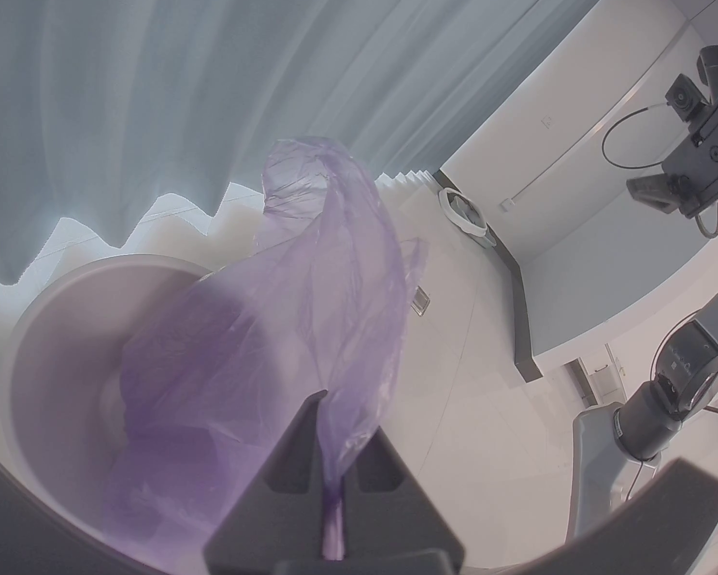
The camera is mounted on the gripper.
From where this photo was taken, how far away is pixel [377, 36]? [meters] 0.33
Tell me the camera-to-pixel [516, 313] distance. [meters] 1.47
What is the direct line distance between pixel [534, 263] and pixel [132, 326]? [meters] 2.32
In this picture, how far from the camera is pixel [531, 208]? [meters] 1.76
